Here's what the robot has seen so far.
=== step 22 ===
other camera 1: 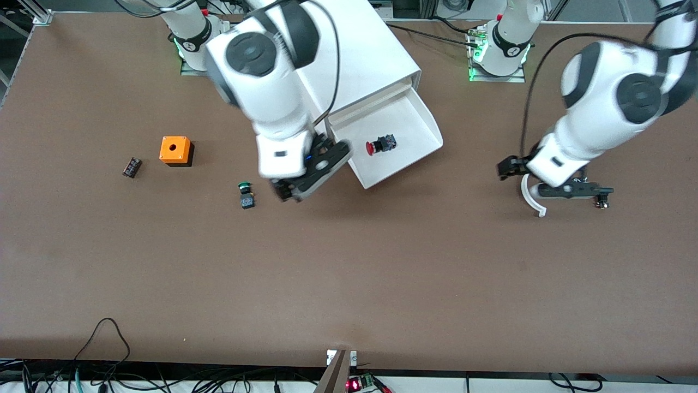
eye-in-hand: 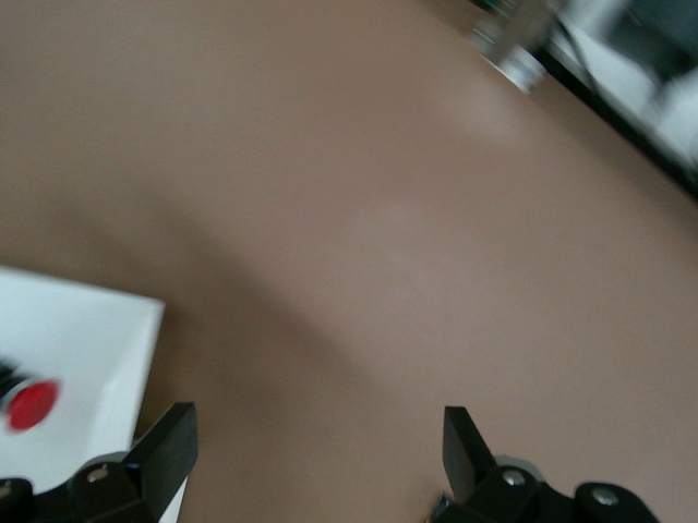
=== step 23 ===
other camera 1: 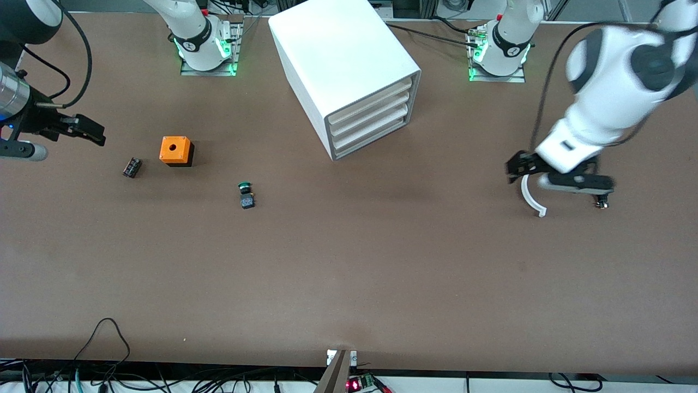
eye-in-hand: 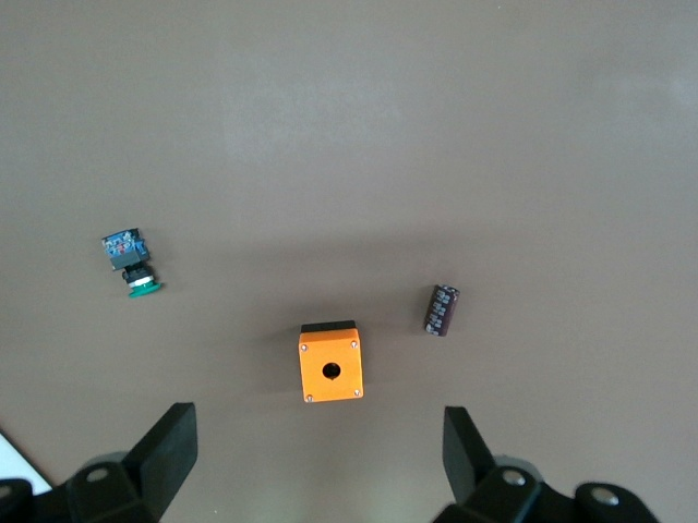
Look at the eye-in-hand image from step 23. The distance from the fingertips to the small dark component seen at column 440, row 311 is 392mm.
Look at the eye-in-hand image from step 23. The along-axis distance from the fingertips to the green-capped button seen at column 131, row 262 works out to 332mm.
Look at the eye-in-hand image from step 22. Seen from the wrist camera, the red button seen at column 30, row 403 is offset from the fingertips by 313mm to the left.
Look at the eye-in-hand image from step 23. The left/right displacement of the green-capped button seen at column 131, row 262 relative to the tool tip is 243mm to the left.
